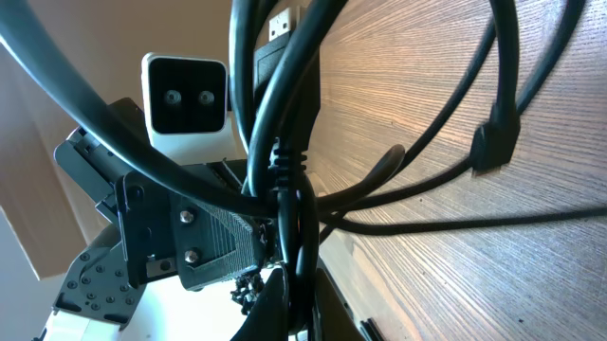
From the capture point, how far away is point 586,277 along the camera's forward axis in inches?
6.99

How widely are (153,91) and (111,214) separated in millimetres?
121

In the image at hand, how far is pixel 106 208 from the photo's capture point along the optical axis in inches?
9.05

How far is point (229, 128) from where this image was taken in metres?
0.189

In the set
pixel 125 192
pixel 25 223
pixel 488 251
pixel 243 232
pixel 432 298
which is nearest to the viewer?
pixel 243 232

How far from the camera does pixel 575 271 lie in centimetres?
18.3

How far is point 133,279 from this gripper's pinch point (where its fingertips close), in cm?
12.2

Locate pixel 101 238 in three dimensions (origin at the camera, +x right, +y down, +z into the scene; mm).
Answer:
(-165, 57, 252)

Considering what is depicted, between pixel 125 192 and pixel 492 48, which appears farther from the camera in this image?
pixel 492 48

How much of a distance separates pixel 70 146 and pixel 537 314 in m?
0.356

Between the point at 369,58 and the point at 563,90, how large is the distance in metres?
0.234

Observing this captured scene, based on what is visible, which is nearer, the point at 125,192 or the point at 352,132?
the point at 125,192

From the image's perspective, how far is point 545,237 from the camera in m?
0.197

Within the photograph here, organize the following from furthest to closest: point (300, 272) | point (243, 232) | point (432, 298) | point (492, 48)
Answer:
point (432, 298) → point (492, 48) → point (243, 232) → point (300, 272)

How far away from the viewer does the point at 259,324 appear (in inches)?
2.37

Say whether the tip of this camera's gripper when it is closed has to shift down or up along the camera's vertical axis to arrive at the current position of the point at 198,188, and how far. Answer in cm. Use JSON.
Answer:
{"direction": "up", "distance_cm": 3.0}

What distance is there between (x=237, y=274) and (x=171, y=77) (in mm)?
108

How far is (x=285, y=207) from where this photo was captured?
3.59 inches

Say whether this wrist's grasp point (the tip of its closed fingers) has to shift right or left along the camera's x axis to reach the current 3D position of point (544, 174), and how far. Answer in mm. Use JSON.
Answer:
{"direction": "right", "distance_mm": 153}

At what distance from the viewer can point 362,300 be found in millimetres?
562

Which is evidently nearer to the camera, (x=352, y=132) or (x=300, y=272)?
(x=300, y=272)

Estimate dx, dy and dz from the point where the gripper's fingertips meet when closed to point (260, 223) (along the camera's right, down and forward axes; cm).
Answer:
(-1.6, -1.4, 2.6)

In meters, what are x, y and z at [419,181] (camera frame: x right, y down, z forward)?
(0.124, 0.012, 0.320)

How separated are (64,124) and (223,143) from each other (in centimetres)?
70.7

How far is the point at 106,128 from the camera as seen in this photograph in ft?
0.220

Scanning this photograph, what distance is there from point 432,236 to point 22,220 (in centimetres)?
92.5

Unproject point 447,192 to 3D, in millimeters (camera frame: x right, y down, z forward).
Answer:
(135, 21, 283)
